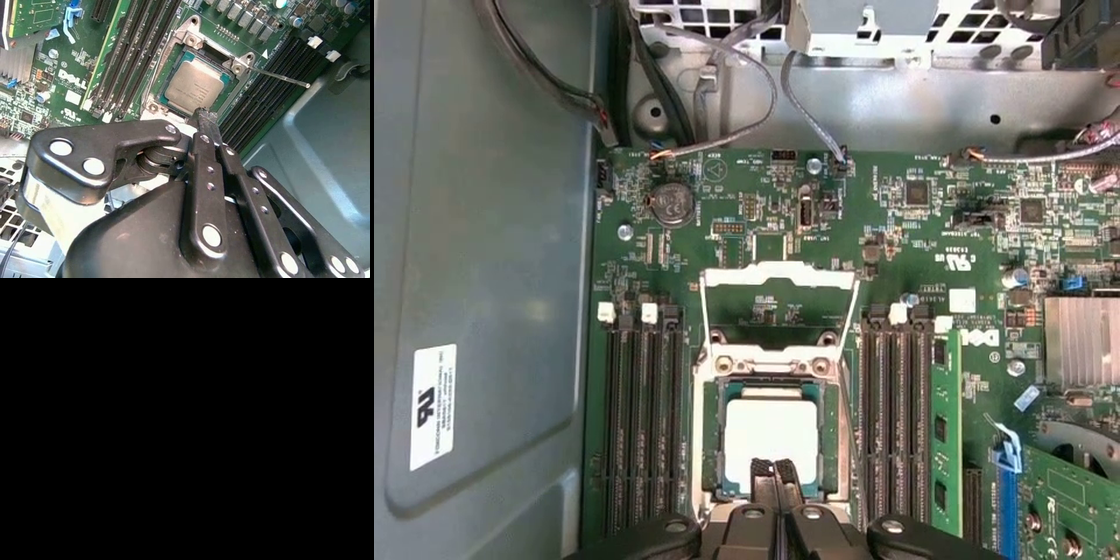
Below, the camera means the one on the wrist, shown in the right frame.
| foreground pick, the point at <973, 74> vs the point at <460, 321> | The point at <460, 321>. |
| d(the point at <973, 74>, the point at <680, 413>) | 0.238 metres. |
| the point at <565, 408> / the point at <704, 17> distance | 0.199 metres. |
| the point at <560, 400> depth | 0.202 metres. |
| d(the point at <560, 400>, the point at <460, 321>) | 0.081 metres. |
| depth of the point at <680, 413> | 0.222 metres. |
| the point at <565, 408> z-depth | 0.208 metres. |
